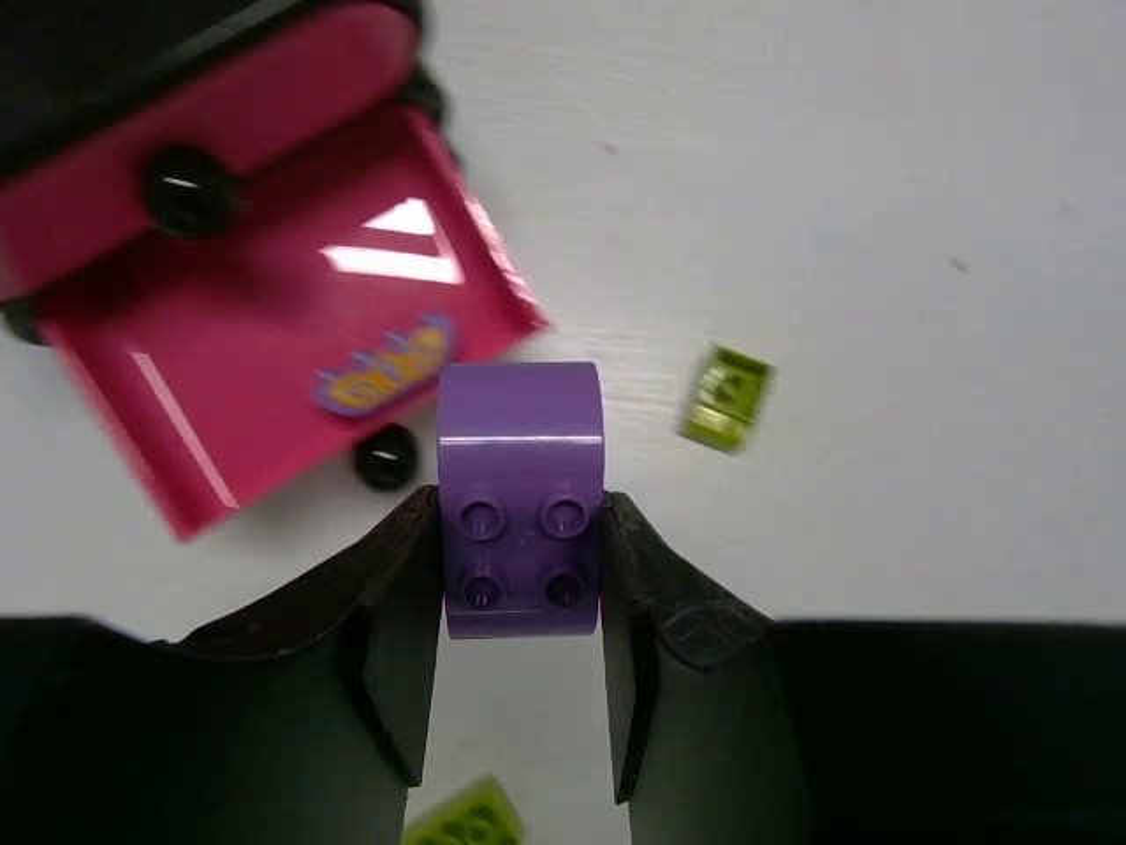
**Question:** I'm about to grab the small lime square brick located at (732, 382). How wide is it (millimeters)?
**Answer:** roughly 34 mm

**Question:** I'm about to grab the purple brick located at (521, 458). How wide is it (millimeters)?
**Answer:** roughly 32 mm

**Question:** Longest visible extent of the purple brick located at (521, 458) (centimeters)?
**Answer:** roughly 5.8 cm

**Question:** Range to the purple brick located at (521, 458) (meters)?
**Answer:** roughly 0.135 m

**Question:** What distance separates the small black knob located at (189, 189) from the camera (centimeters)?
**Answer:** roughly 22.8 cm

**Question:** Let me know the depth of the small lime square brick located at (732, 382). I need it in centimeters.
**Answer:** roughly 35.8 cm

